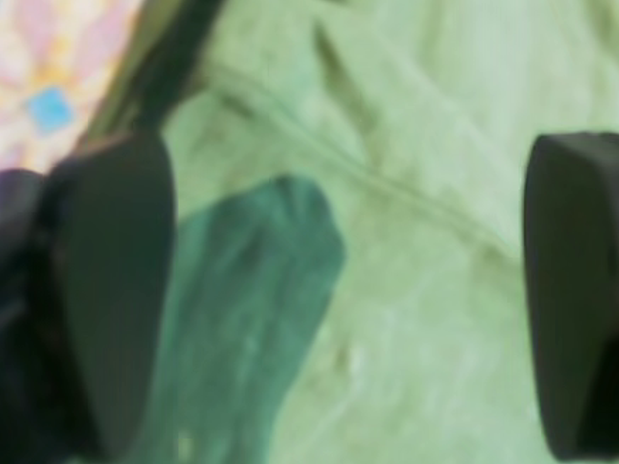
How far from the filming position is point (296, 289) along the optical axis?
17.7 centimetres

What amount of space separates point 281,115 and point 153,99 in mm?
29

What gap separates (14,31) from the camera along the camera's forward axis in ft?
0.48

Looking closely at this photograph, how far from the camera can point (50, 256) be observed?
0.08 metres

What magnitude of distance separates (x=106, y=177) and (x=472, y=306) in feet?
0.43

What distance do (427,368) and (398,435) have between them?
18 mm

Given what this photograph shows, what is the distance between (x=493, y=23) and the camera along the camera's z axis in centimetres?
20.7

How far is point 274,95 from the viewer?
17.4 cm

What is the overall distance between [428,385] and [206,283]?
6.8 centimetres

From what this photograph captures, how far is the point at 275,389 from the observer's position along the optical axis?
6.86 inches

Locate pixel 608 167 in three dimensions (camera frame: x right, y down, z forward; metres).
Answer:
(0.033, -0.007, 0.082)

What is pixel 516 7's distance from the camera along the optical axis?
0.21 metres

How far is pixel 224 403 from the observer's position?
16.8 centimetres

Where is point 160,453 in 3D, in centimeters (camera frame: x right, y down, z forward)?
(-3.0, 4.5, 16.0)

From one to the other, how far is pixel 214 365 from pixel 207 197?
0.118 feet

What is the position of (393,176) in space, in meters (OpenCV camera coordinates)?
(0.021, -0.014, 0.191)

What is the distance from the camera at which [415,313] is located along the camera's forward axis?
0.640 ft
